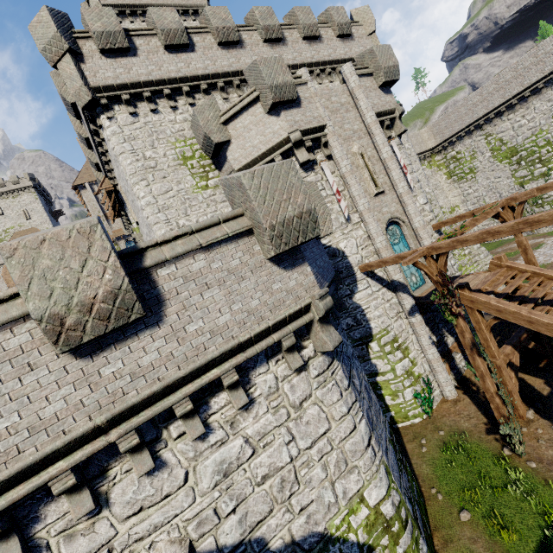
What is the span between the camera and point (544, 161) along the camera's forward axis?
87.8 ft

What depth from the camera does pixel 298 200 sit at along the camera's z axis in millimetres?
6008

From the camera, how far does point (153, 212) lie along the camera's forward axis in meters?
13.1

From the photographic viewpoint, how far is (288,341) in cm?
623

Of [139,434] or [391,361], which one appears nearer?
[139,434]

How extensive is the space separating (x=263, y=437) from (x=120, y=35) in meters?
17.7

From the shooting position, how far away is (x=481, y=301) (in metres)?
10.2

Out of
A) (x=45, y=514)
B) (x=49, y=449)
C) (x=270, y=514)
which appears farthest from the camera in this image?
(x=270, y=514)

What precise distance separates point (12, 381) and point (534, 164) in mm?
39796

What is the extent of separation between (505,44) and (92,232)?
122m

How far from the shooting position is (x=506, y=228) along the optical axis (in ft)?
24.3

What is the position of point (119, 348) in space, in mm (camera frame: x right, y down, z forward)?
(-2750, 1265, 4848)

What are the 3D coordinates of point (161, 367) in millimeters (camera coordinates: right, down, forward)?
(-2107, 1665, 5051)

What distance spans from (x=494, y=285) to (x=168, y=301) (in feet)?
40.2

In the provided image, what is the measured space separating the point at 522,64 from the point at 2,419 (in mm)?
39833

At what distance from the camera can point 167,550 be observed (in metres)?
5.00

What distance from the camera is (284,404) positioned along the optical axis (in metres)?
6.35

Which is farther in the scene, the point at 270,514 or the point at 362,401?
the point at 362,401

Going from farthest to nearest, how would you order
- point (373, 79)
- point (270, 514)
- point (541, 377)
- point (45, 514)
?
point (373, 79) → point (541, 377) → point (270, 514) → point (45, 514)

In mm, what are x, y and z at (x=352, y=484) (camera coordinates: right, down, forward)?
(1854, 5038, 6703)

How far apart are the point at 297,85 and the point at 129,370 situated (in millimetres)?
13303

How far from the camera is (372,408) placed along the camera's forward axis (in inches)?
334

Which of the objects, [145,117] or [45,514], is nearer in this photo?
[45,514]
